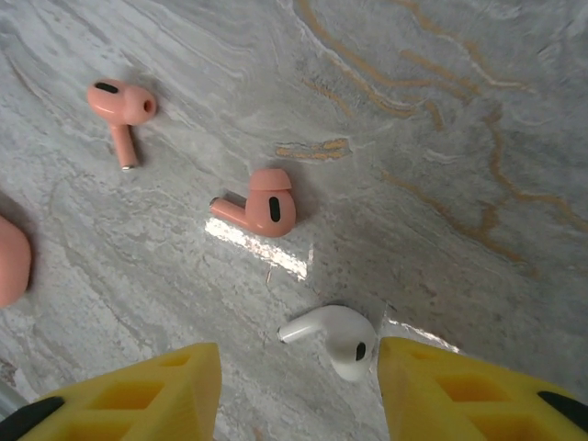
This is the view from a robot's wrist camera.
- straight-line distance the spot at pixel (493, 256) to the spot at pixel (331, 156) (centimetres): 5.3
- straight-line distance the spot at pixel (394, 57) to the spot at pixel (244, 127) (centimetres): 5.0
- straight-line distance the spot at pixel (315, 115) to the spot at pixel (145, 292) (centimetres): 10.3
